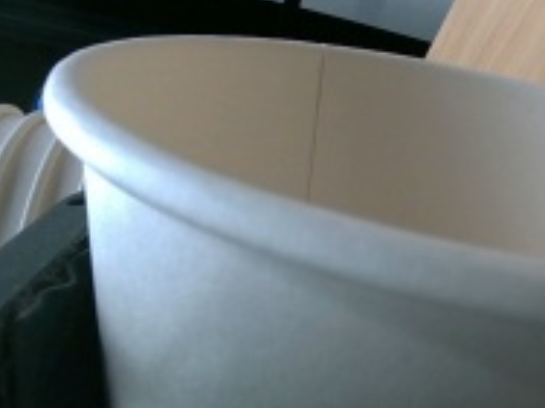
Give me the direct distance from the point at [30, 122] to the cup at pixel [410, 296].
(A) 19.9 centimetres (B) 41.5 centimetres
(A) 19.9 centimetres
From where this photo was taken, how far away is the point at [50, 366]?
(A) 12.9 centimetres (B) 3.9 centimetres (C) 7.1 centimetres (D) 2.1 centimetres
(C) 7.1 centimetres
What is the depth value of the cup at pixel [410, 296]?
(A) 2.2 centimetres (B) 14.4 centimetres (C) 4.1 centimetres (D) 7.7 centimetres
(C) 4.1 centimetres
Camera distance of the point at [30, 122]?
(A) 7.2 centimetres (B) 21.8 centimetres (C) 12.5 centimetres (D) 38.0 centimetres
(B) 21.8 centimetres
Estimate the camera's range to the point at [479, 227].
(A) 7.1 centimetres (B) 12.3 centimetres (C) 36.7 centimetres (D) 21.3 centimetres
(B) 12.3 centimetres
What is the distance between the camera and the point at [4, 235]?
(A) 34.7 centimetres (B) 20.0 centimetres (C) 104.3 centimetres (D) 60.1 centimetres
(B) 20.0 centimetres
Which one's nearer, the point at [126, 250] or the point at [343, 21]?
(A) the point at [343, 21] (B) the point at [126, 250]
(B) the point at [126, 250]
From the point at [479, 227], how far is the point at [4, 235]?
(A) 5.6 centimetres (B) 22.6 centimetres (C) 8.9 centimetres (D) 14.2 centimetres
(D) 14.2 centimetres
